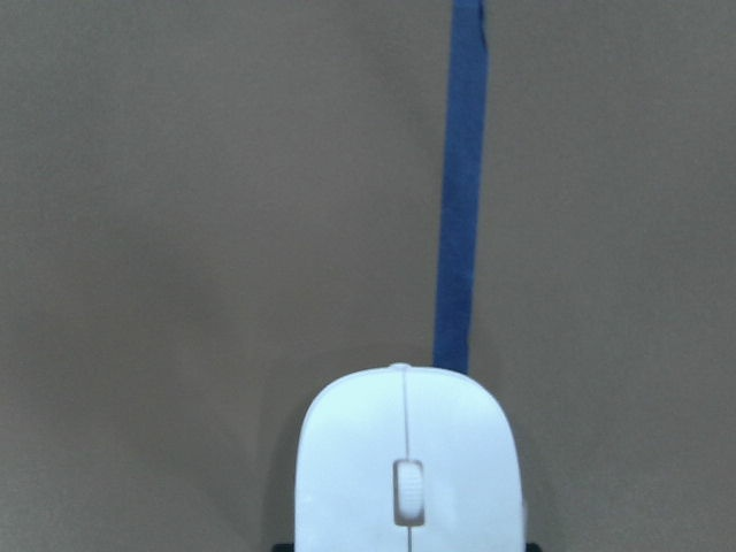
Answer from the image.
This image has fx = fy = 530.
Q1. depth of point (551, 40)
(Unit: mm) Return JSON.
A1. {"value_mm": 140}

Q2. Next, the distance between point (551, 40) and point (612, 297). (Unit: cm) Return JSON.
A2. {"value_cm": 7.2}

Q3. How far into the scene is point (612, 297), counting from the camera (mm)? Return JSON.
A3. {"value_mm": 150}

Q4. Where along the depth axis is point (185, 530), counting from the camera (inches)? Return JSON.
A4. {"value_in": 6.3}

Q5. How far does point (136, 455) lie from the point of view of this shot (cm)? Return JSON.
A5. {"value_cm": 15.6}

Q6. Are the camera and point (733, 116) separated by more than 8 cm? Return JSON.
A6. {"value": true}

